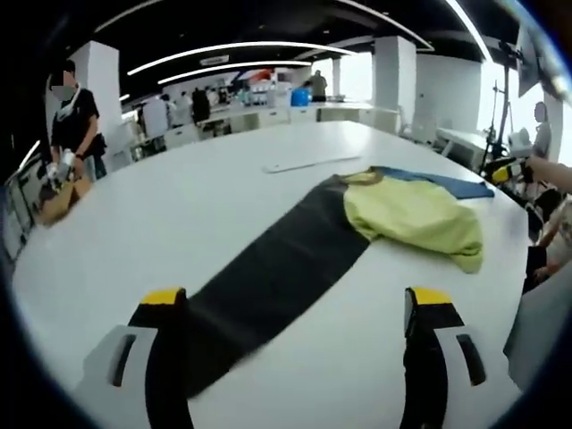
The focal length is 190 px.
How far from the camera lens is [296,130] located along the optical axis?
88.0cm

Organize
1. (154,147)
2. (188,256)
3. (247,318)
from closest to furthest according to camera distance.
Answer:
1. (247,318)
2. (188,256)
3. (154,147)

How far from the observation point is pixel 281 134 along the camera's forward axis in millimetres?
816

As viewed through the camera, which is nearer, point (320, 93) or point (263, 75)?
point (320, 93)

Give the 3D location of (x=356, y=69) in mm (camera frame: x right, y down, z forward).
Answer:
(1691, -3875, 3894)

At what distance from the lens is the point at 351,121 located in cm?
268.4

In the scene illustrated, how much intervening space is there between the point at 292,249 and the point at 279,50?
6346 millimetres

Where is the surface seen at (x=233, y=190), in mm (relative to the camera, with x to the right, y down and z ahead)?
(-133, -46, 402)

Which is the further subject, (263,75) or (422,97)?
(263,75)

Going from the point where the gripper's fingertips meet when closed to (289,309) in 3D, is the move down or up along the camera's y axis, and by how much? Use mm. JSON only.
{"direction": "down", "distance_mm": 54}

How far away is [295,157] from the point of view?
1.798 ft

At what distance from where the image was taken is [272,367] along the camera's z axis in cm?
13.7

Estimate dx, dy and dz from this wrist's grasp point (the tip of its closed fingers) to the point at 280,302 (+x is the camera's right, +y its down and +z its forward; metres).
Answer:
(-0.012, 0.048, 0.066)

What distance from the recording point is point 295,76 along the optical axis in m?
4.963

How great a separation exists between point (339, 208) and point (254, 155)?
0.382 m

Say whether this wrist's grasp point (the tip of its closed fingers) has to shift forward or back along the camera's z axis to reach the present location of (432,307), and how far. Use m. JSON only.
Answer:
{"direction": "back", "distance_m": 0.054}

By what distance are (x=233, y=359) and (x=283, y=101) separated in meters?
2.535

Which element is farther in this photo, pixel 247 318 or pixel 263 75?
pixel 263 75

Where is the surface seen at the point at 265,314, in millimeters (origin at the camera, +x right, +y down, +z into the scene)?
(-30, 108, 177)

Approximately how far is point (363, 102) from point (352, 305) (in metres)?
5.206

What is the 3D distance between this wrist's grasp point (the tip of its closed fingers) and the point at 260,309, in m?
0.085

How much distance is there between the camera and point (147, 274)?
0.702 feet

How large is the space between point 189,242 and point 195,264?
52 mm

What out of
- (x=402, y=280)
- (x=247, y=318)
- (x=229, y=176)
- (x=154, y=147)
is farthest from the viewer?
(x=154, y=147)

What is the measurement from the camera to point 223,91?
461.9 cm

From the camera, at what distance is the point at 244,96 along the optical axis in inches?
181.83

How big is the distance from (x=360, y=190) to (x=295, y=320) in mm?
283
